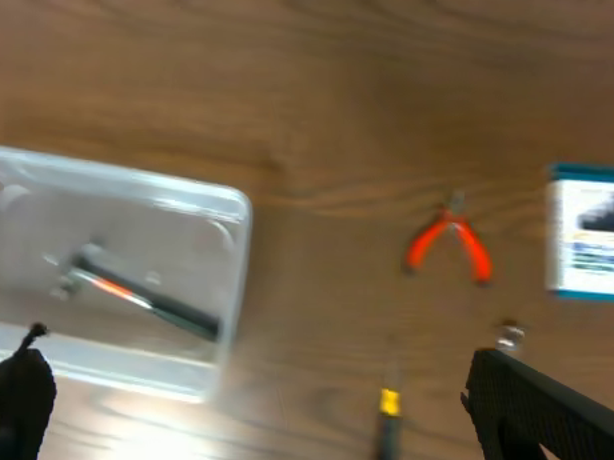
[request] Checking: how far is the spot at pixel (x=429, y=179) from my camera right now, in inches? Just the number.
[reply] 19.5
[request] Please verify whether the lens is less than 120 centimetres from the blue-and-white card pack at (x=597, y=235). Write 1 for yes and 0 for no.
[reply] 1
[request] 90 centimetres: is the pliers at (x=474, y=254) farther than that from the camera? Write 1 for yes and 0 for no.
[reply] 0
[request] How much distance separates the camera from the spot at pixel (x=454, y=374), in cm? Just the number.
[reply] 46.8
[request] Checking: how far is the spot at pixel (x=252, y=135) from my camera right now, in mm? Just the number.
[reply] 487
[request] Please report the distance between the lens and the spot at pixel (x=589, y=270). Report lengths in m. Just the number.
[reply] 0.472
